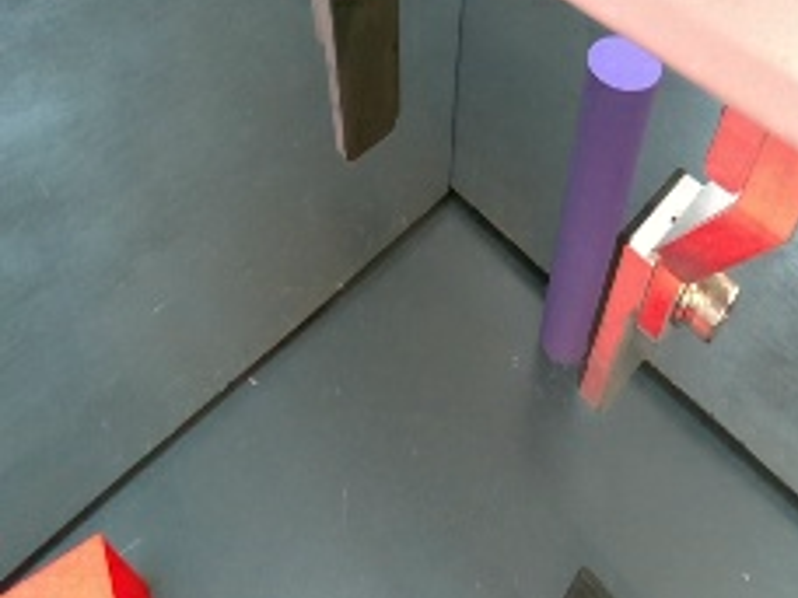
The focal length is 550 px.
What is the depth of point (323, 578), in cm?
28.8
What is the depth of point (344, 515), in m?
0.30
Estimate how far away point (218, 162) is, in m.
0.33
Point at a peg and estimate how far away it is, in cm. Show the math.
Location: (600, 211)
Edges: (566, 196), (624, 206)
Apparent size = sqrt((624 - 566)**2 + (206 - 196)**2) = 59 px
Real size ~ 2.9 cm
Distance = focal length * real size / apparent size = 550 * 2.9 / 59 = 27.0 cm
